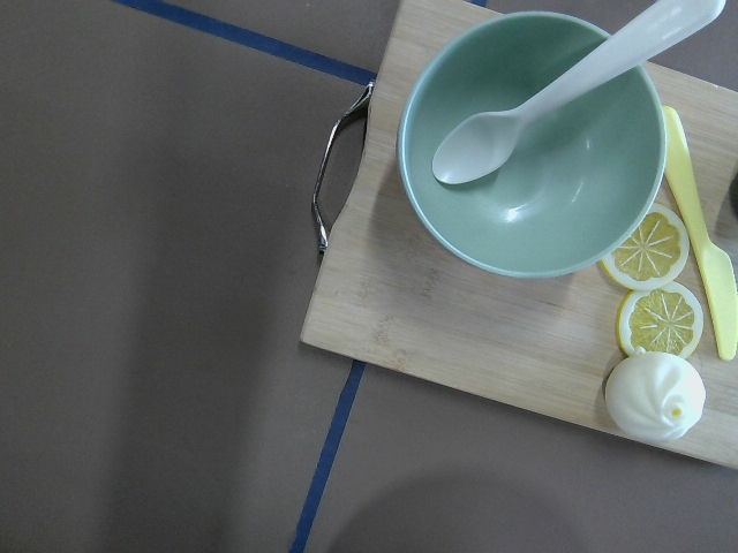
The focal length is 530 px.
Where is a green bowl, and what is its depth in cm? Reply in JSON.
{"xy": [574, 189], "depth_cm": 31.5}
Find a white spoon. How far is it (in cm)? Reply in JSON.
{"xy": [480, 144], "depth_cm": 30.9}
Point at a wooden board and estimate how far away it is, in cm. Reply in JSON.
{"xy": [398, 304], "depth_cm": 35.0}
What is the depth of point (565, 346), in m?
0.357
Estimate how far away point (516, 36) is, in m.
0.281
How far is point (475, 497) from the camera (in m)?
0.371
